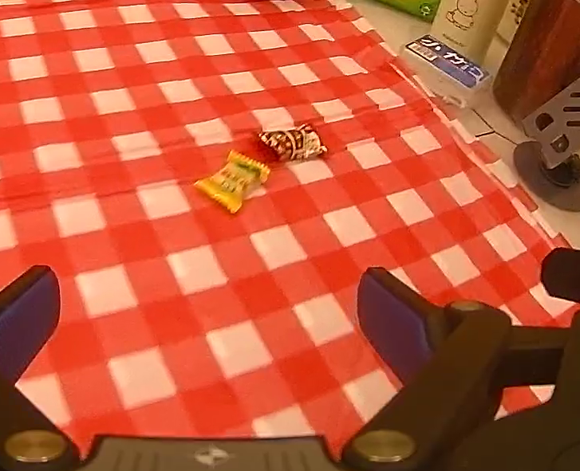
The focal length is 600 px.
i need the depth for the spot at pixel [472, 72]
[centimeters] 53.0 centimeters
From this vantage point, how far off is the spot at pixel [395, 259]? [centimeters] 39.3 centimeters
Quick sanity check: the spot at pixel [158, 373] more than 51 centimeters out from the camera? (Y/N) N
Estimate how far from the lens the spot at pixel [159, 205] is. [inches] 14.6 inches
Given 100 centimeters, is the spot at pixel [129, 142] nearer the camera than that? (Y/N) Y
